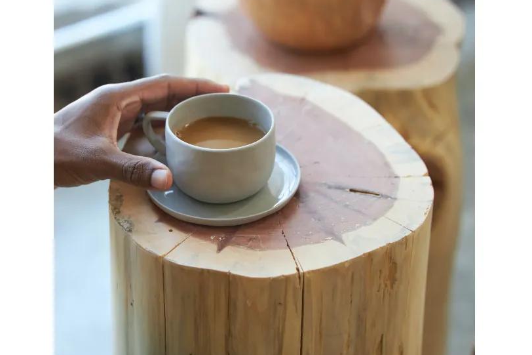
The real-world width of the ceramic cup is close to 9.8 cm.
